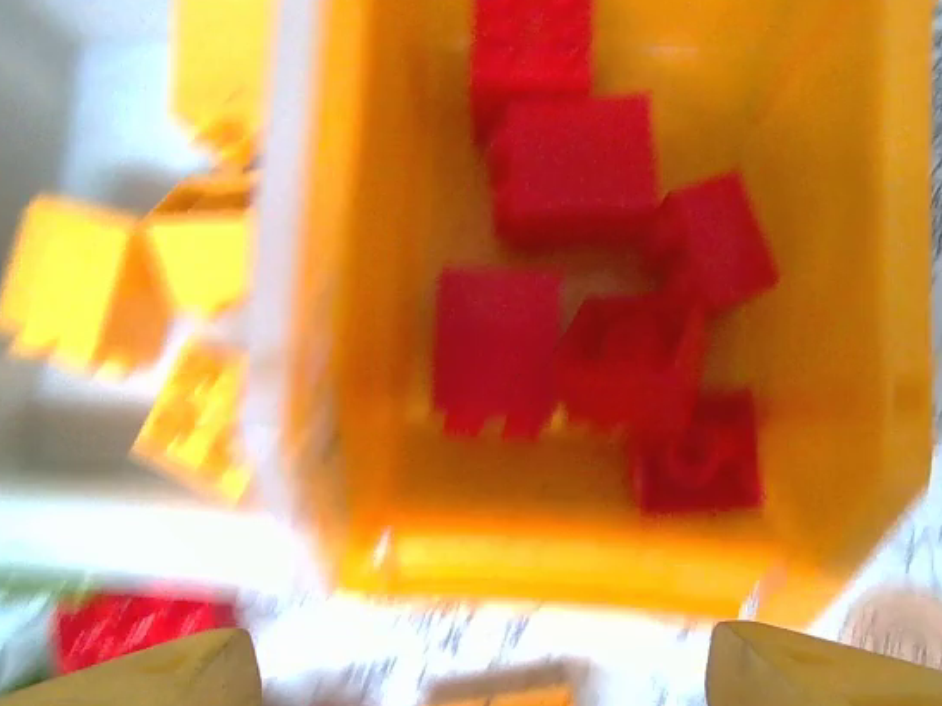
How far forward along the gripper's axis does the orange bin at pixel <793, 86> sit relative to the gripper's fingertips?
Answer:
11.7 cm
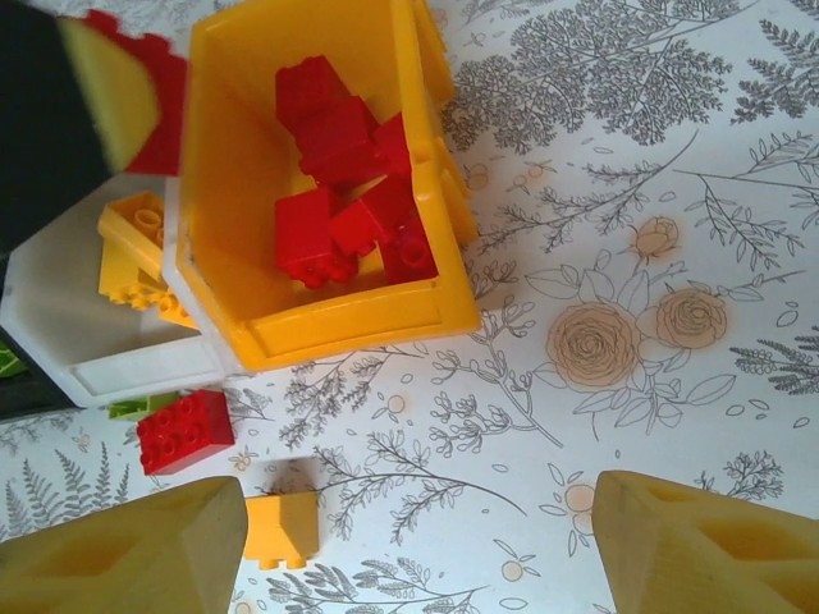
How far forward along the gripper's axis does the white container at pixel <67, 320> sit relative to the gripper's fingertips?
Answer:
18.3 cm
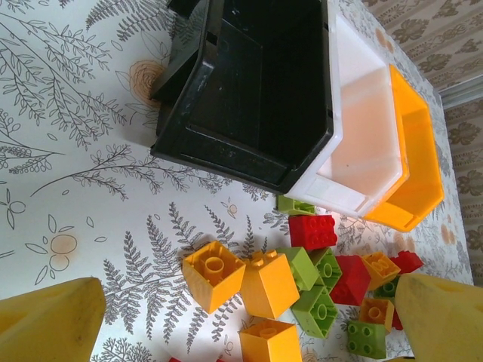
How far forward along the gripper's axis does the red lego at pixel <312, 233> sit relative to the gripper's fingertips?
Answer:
16.1 cm
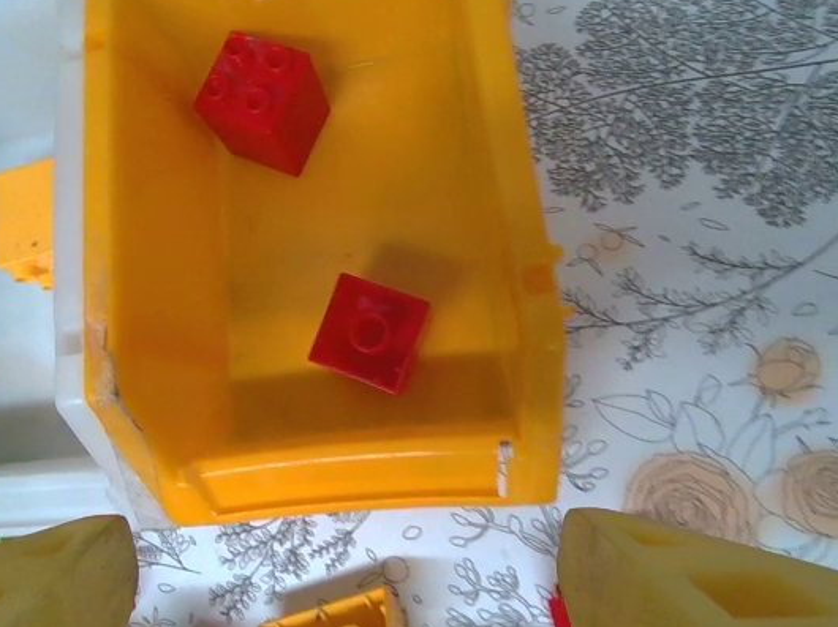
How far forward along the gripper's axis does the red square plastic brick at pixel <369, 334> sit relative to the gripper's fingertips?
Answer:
11.0 cm
